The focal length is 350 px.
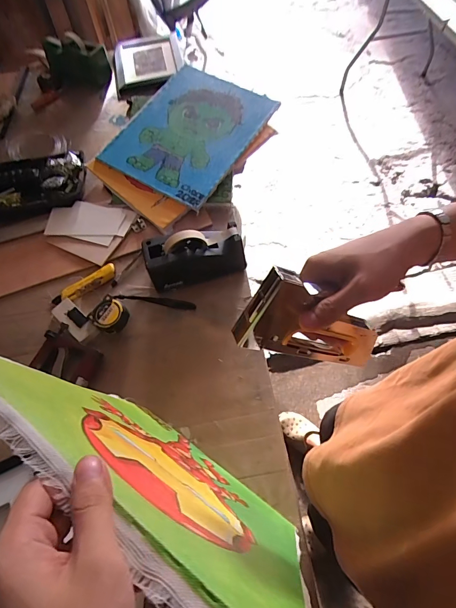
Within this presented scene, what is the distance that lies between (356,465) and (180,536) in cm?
26.2

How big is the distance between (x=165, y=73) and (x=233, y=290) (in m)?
0.835

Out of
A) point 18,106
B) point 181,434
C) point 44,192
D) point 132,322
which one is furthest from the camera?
point 18,106

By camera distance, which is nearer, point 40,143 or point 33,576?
point 33,576

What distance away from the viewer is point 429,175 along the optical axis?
1.881 meters

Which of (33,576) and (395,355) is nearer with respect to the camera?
(33,576)

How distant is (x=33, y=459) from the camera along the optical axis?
0.707 ft

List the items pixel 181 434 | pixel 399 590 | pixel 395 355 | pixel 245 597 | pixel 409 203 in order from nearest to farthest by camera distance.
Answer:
pixel 245 597 → pixel 399 590 → pixel 181 434 → pixel 395 355 → pixel 409 203

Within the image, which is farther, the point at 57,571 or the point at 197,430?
the point at 197,430

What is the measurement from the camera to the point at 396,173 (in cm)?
191.3

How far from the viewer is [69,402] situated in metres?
0.342

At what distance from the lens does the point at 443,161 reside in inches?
75.99

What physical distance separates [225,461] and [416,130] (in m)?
2.228

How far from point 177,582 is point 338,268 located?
0.253 metres

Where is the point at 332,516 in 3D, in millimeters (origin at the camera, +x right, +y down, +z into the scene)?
(152, 307, 504)

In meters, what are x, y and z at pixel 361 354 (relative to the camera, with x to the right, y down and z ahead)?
(0.147, 0.056, 0.384)

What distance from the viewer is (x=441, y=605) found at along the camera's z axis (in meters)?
0.278

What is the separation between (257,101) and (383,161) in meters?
1.320

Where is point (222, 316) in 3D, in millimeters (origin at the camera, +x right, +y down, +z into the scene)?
(-12, 25, 718)

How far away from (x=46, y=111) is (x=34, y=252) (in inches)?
21.52

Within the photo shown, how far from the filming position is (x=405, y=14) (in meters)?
2.038

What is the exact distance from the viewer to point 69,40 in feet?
3.567

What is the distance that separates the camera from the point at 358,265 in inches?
11.77
